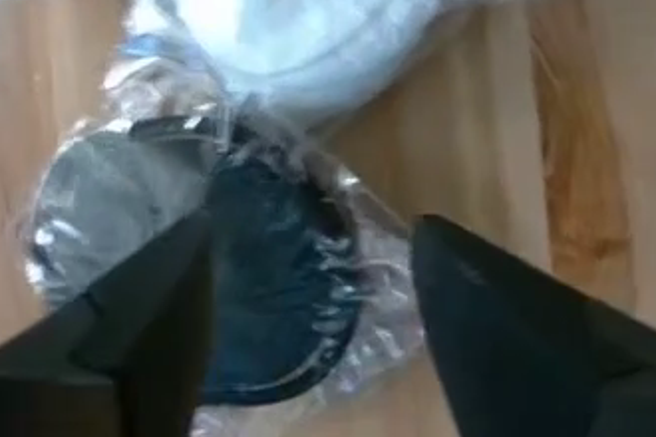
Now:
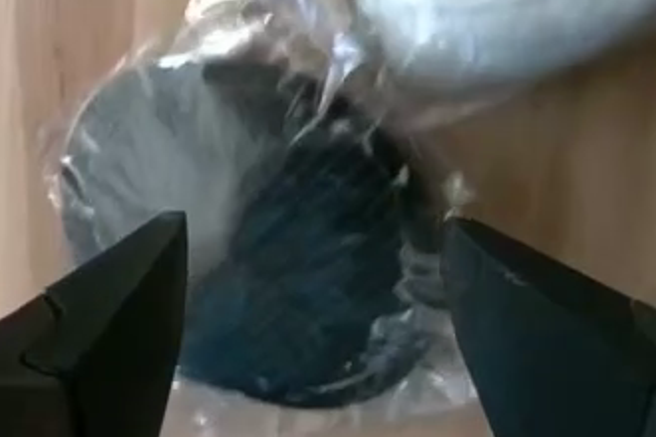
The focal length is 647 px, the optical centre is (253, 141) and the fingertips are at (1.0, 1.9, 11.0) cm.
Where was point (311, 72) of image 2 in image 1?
[210, 117]
